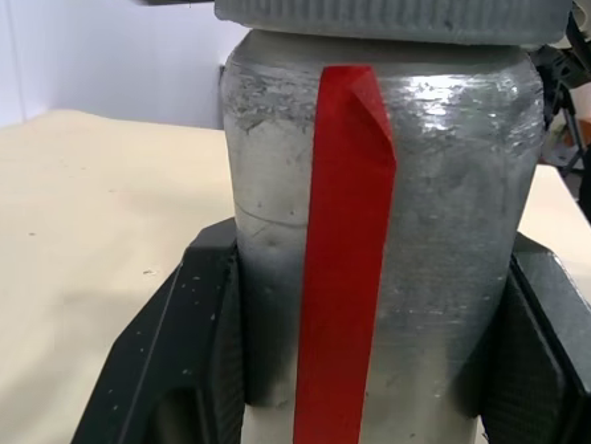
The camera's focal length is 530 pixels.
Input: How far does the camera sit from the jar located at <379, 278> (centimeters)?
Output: 6.4 centimeters
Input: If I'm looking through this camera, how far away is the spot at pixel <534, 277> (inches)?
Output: 2.8 inches
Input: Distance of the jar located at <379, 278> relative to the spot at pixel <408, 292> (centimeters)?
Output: 0.4 centimeters
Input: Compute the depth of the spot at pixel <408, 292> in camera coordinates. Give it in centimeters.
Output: 6.5 centimeters
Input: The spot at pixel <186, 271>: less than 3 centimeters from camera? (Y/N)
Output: N
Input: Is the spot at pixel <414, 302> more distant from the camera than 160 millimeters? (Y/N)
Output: N
